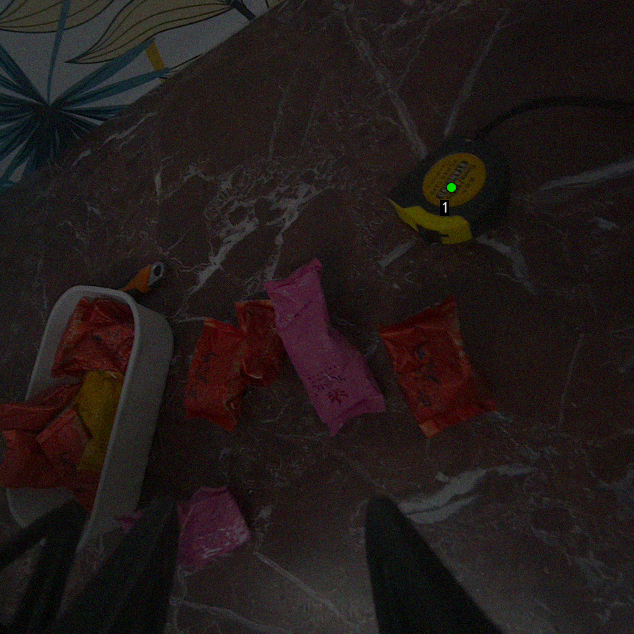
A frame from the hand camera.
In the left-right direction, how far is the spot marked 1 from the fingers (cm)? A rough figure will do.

right: 13 cm

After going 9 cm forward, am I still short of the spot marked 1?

yes

